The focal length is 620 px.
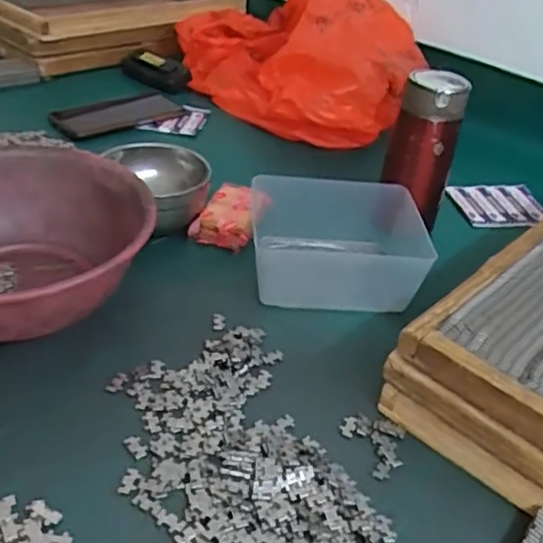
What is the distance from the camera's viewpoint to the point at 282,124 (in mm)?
804

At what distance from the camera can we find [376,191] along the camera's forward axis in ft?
2.001

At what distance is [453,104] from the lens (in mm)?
571

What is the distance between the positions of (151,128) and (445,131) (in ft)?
1.301

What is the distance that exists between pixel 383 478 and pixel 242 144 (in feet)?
1.752

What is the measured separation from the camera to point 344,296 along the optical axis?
21.30 inches

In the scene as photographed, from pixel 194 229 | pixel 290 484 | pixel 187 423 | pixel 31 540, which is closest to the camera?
pixel 31 540

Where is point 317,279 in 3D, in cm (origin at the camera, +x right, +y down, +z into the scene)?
(3.9, 0.7, 53.5)

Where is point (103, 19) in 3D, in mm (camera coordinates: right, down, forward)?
(-257, -387, 958)

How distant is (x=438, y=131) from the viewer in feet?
1.924

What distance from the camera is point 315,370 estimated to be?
1.590 feet

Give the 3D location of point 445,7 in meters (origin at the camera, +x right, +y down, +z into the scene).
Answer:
(0.246, -0.374, 0.875)

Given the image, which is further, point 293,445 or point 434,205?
point 434,205

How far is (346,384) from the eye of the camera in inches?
18.71

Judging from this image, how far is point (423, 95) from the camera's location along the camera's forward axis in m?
0.565

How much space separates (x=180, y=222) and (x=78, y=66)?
499 millimetres

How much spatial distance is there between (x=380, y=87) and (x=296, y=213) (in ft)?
0.799

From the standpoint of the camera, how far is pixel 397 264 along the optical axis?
0.520 metres

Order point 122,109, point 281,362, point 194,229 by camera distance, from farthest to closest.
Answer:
point 122,109 → point 194,229 → point 281,362

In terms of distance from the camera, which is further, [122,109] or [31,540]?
[122,109]

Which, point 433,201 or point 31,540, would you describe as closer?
point 31,540

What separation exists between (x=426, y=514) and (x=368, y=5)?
0.626 metres

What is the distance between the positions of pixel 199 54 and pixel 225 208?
0.398 metres
